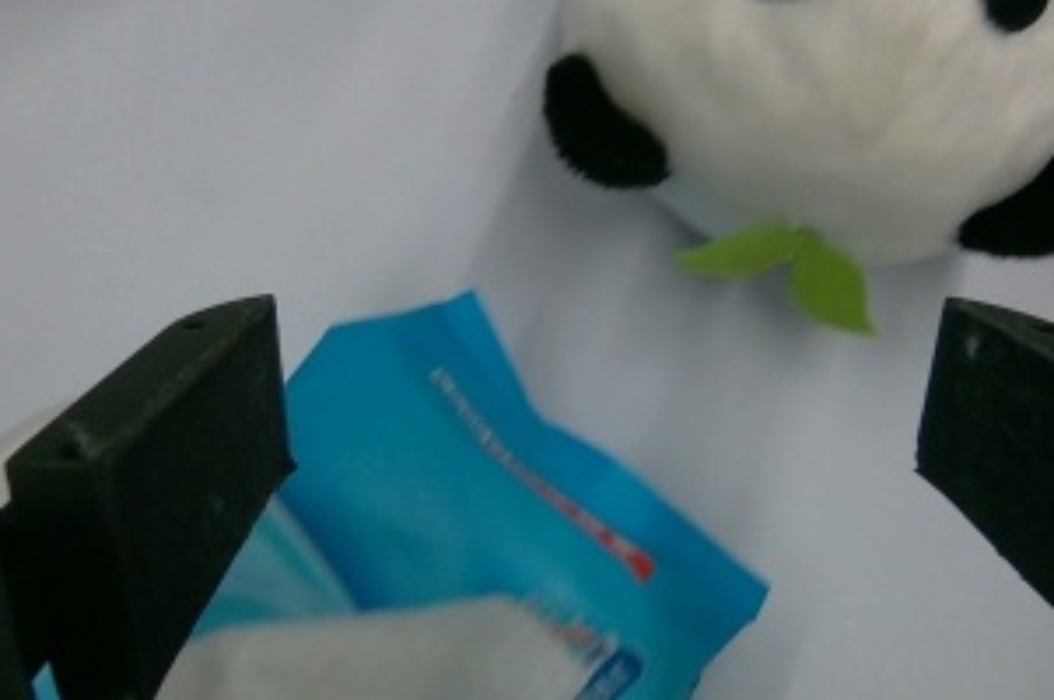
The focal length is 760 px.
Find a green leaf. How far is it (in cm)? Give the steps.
Position in the image: (828, 281)
Edges: (793, 271), (867, 291)
Size in the image = √((867 - 793)² + (291 - 271)²) = 77 px
Physical size ≈ 2.0 cm
Depth = focal length · physical size / size in the image = 760 · 2.0 / 77 = 19.7 cm
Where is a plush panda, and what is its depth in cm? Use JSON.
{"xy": [842, 19], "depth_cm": 16.4}
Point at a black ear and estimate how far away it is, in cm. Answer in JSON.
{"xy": [1045, 218], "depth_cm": 18.0}
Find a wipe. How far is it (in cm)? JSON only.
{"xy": [456, 502], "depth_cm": 15.2}
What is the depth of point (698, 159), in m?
0.188
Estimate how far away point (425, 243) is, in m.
0.249
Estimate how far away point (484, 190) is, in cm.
25.5
